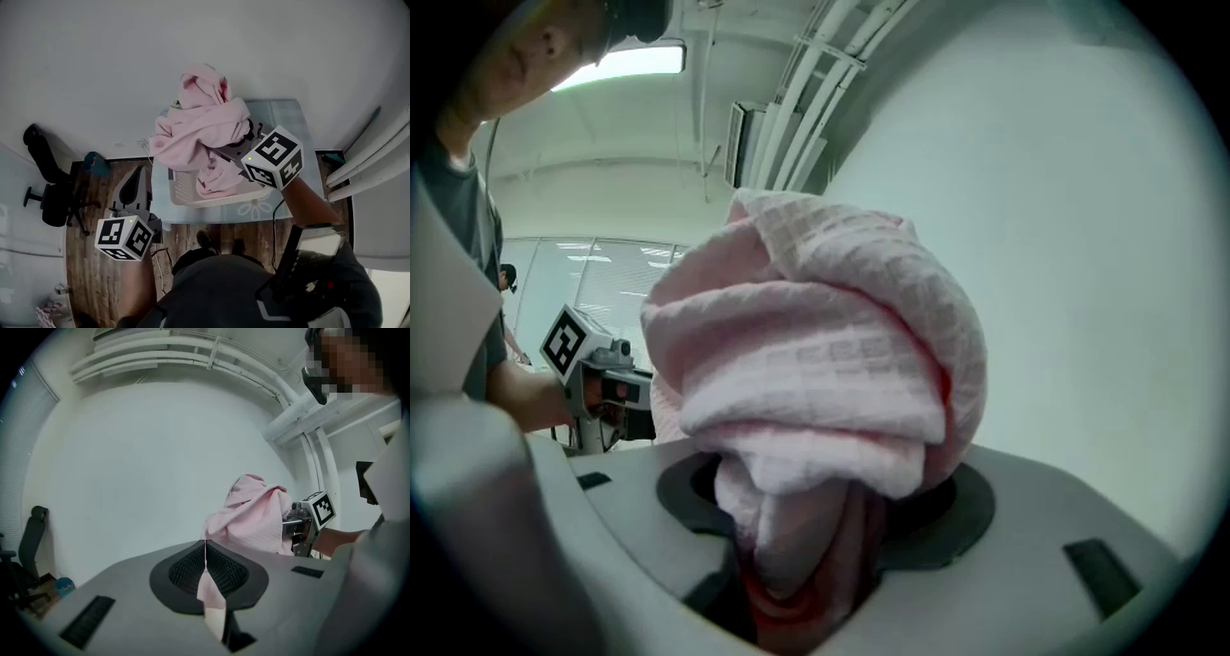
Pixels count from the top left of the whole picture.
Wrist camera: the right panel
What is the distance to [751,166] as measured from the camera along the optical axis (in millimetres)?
1430

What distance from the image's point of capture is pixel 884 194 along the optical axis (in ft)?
2.44

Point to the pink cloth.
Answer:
(820, 373)

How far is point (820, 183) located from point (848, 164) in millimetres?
592

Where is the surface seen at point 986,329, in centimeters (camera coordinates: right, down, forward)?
(37.6, 0.3, 37.3)

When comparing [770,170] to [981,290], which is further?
[770,170]

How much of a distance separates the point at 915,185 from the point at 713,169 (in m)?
2.65

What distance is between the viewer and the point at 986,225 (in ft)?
1.21

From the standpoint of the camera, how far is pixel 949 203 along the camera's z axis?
465 millimetres

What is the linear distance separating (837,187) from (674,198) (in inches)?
84.01

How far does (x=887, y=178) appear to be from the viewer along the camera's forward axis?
0.73 meters

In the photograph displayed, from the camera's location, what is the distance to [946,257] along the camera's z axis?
1.575ft

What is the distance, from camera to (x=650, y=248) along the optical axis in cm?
174.5

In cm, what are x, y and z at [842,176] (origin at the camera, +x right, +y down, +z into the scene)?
(13.1, -107.5, 116.5)

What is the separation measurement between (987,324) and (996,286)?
0.09m

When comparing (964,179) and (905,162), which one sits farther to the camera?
(905,162)

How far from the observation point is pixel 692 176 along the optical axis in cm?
185.1
